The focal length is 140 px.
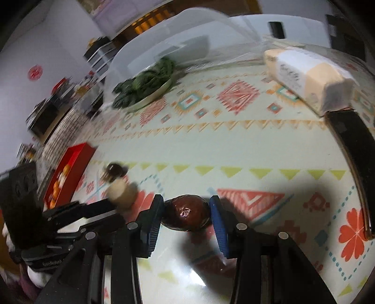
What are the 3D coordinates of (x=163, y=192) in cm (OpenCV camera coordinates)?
(-2.6, 3.7, 16.6)

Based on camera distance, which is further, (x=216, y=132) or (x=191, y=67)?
(x=191, y=67)

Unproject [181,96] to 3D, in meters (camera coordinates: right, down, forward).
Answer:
(-0.009, -0.136, 0.283)

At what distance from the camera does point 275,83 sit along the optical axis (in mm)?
188

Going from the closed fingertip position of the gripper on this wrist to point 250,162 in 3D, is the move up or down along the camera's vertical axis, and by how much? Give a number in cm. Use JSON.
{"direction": "up", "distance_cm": 3.6}

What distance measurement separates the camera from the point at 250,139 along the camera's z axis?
153 millimetres

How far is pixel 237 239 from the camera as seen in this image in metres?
0.070

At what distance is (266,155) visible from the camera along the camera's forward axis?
13.4cm

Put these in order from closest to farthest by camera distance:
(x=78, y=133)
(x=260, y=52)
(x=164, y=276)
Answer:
(x=164, y=276)
(x=260, y=52)
(x=78, y=133)

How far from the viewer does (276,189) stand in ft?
0.364

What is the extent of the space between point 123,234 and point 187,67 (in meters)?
0.407

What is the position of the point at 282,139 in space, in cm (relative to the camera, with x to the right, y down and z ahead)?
(10.9, -2.4, 13.3)

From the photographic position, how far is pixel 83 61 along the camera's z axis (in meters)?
1.272

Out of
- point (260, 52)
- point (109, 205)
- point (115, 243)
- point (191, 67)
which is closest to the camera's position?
point (115, 243)

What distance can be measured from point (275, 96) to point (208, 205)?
18.9cm

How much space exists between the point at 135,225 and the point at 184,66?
1.298 feet

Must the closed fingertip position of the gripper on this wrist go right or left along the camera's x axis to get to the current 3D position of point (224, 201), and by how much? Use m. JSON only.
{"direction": "right", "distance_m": 0.036}

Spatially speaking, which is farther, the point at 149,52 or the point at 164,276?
the point at 149,52

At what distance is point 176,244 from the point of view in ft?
0.406

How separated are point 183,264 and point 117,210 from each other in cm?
12.2

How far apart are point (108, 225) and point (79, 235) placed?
0.119 feet

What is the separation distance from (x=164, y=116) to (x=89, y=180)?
0.215 m

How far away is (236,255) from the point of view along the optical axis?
0.063 m

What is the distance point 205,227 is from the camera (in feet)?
0.403

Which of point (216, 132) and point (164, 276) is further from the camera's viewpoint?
point (216, 132)

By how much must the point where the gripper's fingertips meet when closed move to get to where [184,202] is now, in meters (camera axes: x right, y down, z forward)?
(-0.002, -0.003, -0.016)

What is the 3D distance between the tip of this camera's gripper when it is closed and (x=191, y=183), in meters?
0.030
